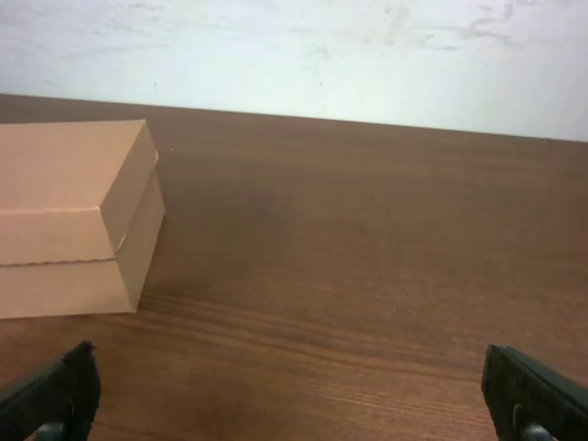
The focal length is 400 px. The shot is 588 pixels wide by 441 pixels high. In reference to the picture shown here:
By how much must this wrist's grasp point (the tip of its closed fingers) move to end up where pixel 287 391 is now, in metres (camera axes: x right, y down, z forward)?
(-0.004, 0.076, 0.162)

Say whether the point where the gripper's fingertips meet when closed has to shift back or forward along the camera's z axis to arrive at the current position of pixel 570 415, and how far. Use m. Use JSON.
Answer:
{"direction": "back", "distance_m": 0.028}

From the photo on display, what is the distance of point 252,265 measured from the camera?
0.350 meters

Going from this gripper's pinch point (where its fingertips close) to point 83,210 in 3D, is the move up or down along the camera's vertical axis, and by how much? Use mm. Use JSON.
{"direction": "up", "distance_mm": 41}

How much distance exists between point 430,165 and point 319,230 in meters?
0.198

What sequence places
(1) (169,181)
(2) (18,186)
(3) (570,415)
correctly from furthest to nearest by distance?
(1) (169,181), (2) (18,186), (3) (570,415)

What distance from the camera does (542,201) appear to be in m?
0.437

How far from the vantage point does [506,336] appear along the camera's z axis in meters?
0.293

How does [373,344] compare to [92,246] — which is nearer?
[92,246]

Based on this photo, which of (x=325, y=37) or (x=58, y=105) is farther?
(x=58, y=105)

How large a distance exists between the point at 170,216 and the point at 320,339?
0.685 ft

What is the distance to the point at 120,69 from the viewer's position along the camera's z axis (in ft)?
2.037

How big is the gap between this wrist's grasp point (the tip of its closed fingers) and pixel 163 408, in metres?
0.190

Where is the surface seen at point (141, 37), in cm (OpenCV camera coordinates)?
(-22.6, -27.2, 58.6)

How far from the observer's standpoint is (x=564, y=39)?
49.3 cm

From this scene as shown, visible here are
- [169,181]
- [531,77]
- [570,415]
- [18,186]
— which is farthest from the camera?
[531,77]

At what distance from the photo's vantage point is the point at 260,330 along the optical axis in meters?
0.294

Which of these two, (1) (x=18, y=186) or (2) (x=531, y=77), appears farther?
(2) (x=531, y=77)

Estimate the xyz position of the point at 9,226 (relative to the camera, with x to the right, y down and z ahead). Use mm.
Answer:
(-174, 3, 242)

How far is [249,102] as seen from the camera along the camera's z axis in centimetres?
61.7

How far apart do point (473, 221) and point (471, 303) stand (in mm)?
118

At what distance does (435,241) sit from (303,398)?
0.202 m

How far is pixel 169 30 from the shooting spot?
0.573 m

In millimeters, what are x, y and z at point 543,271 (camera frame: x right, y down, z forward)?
(220, 45, 347)

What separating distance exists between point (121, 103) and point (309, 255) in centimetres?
47.2

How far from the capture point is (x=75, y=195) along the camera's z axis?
0.251m

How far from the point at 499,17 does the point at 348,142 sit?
0.240 m
